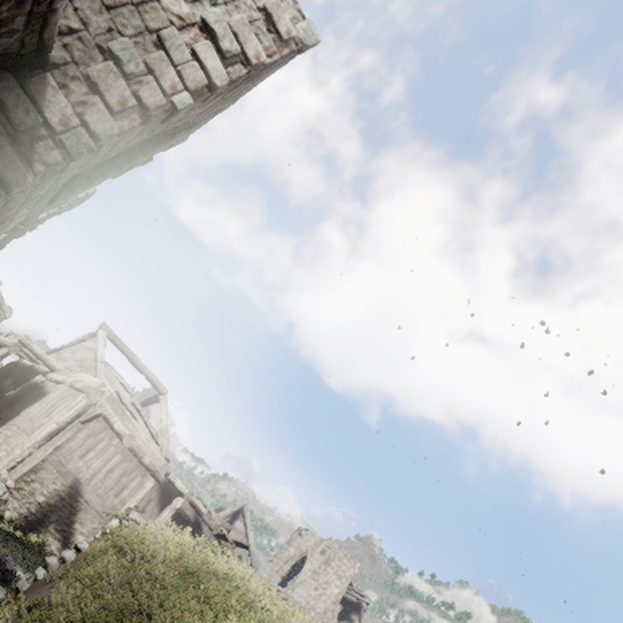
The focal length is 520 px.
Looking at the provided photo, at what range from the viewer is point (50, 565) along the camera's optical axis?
9.50m

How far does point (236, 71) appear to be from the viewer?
804 cm

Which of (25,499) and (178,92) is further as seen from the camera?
(25,499)

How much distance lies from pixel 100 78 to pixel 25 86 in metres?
0.97

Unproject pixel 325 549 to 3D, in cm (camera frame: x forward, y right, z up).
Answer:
(3663, 79, -1630)

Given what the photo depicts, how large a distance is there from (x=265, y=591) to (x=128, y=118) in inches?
281

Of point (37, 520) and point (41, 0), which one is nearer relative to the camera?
point (41, 0)

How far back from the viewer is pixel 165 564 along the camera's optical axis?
7875mm

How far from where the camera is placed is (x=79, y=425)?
18.2 metres

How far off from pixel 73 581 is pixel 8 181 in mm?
5948

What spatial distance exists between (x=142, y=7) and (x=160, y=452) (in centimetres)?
1970

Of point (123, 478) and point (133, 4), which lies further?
point (123, 478)

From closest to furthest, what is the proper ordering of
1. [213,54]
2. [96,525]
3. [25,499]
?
[213,54] < [25,499] < [96,525]

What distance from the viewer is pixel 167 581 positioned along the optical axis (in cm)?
683

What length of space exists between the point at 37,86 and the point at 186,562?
7.06 meters

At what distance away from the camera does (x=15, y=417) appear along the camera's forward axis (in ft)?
68.3

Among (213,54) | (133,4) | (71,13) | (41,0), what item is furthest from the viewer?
(213,54)

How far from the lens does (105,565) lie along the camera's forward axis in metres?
8.10

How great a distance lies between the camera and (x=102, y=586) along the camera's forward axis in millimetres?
7193

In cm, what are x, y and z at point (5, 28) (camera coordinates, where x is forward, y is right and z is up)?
(513, -322, 298)

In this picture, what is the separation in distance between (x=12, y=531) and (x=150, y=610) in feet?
47.4

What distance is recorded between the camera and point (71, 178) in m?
8.32

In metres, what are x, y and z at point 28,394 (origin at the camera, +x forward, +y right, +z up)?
(22.61, -12.64, -3.62)
